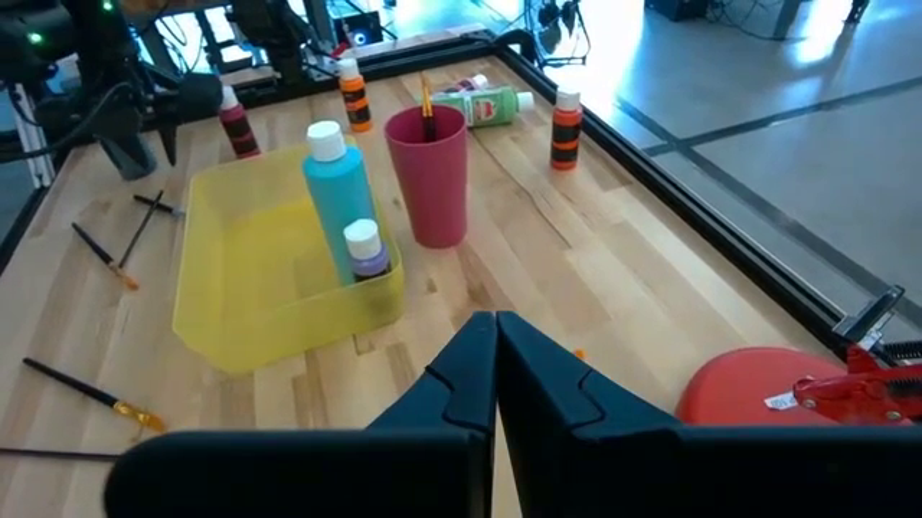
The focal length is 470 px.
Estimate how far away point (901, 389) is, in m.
0.242
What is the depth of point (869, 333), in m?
0.344
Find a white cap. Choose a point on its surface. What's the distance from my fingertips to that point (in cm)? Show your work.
Where the fingertips would meet: at (503, 334), depth ≈ 10.9 cm
White cap: at (324, 134), depth ≈ 35.3 cm
Forward = object depth - fingertip depth = 35.3 - 10.9 = 24.4 cm
Right of the fingertips ≈ -11.1 cm
Down from the fingertips ≈ -10.9 cm
Total distance = sqrt(forward^2 + right^2 + down^2) = sqrt(24.4^2 + (-11.1)^2 + (-10.9)^2) = 28.9 cm
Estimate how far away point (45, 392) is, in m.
0.399
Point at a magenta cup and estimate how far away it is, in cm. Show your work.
Location: (430, 163)
Edge pixels: (396, 176), (466, 176)
Size in the image = 466 - 396 = 70 px
True size ≈ 6.5 cm
Depth = focal length * true size / size in the image = 470 * 6.5 / 70 = 43.6 cm
